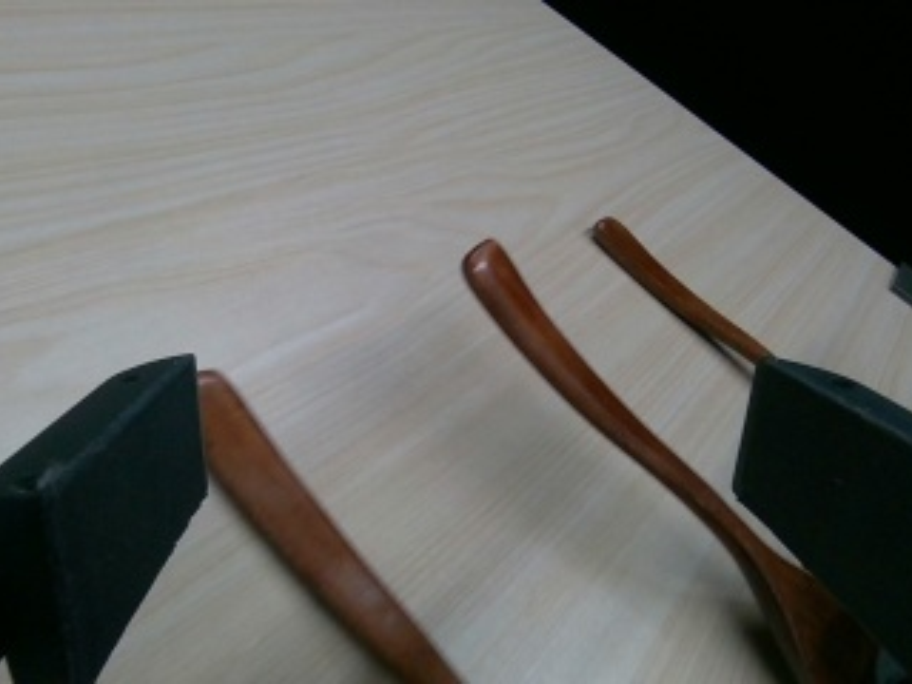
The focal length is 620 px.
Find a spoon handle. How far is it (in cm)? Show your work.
Position in the image: (257, 480)
Edge pixels: (285, 559), (333, 523)
Apparent size = √((333 − 285)² + (559 − 523)²) = 60 px
True size ≈ 1.3 cm
Distance from the camera = focal length × true size ÷ apparent size = 620 × 1.3 ÷ 60 = 13.4 cm
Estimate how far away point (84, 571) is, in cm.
6.3
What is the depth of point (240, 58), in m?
0.262
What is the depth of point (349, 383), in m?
0.174
